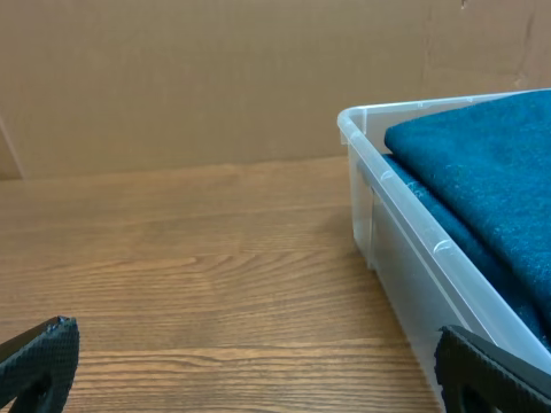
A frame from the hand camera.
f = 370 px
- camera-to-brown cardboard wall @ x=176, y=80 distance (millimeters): 555
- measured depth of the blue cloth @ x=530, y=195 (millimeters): 220
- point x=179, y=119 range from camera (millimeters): 585
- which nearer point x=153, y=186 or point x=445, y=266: point x=445, y=266
